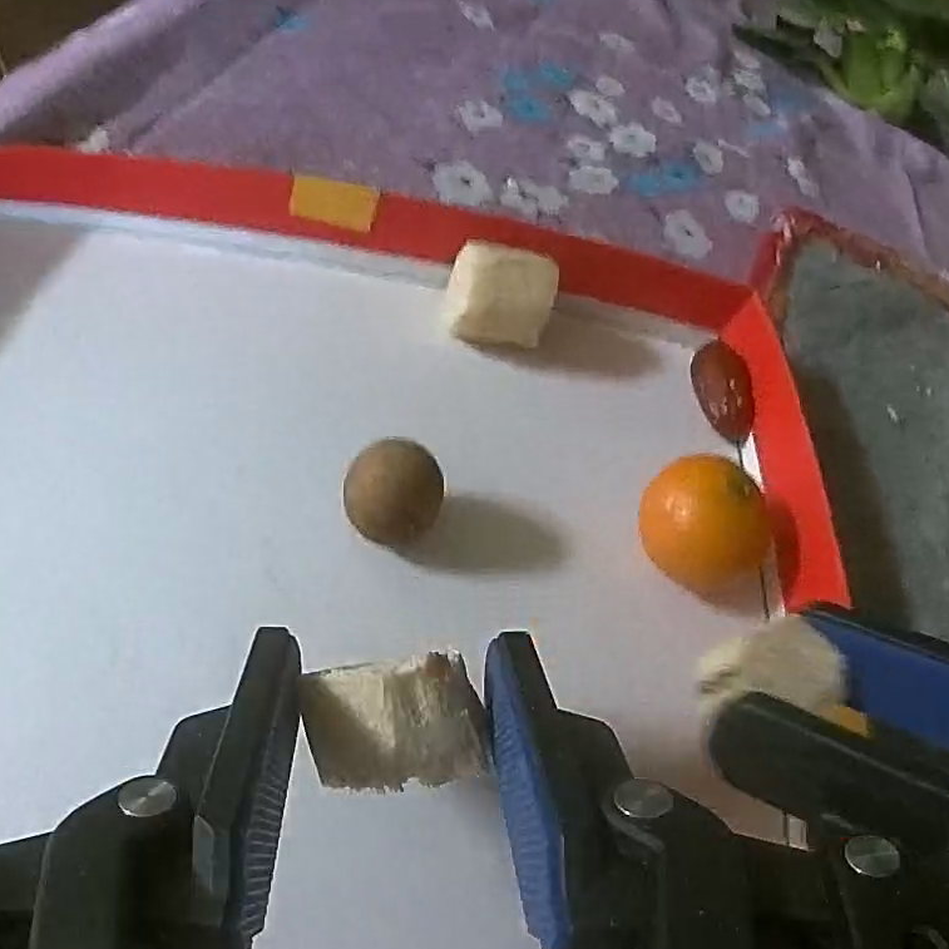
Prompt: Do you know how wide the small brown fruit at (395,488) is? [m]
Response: 0.021 m

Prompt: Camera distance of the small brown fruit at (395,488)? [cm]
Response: 15.7 cm

